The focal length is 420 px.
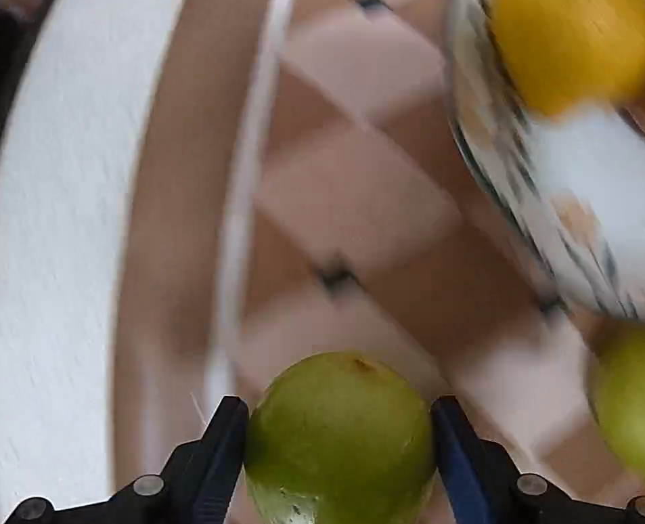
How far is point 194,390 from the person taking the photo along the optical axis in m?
0.147

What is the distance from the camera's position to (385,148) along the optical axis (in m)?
0.152

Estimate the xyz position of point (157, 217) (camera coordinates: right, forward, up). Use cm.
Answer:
(-6.4, 15.2, 1.8)

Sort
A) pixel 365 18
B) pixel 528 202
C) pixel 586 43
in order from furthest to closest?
pixel 365 18
pixel 528 202
pixel 586 43

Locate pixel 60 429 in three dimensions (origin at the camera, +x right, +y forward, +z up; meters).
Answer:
(-0.118, 0.147, -0.071)

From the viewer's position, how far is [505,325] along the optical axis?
0.146 metres

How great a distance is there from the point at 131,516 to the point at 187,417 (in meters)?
0.089

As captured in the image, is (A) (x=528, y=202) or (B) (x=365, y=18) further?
(B) (x=365, y=18)

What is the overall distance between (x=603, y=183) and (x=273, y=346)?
0.149 meters

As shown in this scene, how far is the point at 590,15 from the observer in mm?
90

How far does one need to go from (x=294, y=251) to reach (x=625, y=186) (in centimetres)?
14.3

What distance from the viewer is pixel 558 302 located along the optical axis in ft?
0.478

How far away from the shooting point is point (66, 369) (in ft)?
0.489

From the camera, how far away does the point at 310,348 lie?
0.483ft

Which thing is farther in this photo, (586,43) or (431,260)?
(431,260)

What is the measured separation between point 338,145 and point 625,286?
12.2cm

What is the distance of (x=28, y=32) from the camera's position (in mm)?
163

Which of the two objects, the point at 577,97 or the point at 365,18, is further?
the point at 365,18

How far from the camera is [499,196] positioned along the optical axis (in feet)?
0.429

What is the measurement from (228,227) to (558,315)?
0.133m

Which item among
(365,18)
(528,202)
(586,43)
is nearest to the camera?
(586,43)

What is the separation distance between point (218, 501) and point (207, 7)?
0.191 meters

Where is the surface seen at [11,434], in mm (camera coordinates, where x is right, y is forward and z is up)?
(-153, 147, -79)
